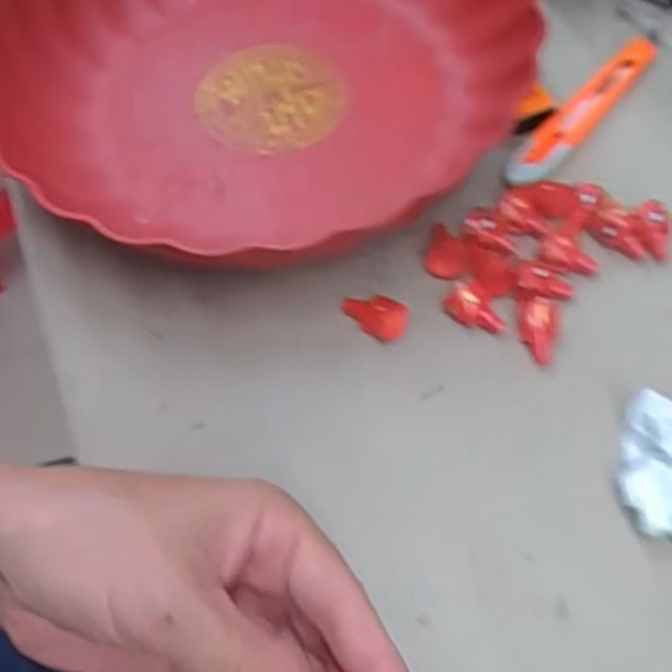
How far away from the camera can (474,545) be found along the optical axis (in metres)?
0.275

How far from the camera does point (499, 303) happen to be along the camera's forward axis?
0.320 meters

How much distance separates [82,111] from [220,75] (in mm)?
69

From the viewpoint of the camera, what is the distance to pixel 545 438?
0.969ft

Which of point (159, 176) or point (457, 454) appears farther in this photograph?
point (159, 176)

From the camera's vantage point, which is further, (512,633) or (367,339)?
(367,339)

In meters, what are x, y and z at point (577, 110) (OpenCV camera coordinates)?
(0.117, -0.109, 0.363)

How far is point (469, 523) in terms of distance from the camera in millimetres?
279

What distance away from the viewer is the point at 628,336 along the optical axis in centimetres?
31.6

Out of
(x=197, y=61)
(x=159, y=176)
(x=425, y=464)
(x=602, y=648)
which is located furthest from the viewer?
(x=197, y=61)

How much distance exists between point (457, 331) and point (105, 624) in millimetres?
174

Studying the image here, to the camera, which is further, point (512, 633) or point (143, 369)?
point (143, 369)

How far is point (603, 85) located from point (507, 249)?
0.112 m

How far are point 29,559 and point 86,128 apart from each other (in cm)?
23.1

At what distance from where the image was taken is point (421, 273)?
0.329m

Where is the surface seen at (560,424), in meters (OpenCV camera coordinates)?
(0.088, 0.034, 0.298)

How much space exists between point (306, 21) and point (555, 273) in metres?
0.191

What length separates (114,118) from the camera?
14.98 inches

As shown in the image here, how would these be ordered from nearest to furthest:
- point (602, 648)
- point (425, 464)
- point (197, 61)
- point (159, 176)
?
1. point (602, 648)
2. point (425, 464)
3. point (159, 176)
4. point (197, 61)

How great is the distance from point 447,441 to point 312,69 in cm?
20.3

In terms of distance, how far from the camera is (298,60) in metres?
0.389

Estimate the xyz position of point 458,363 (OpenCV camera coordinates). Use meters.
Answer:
(0.050, 0.011, 0.312)

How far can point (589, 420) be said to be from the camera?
0.297 m
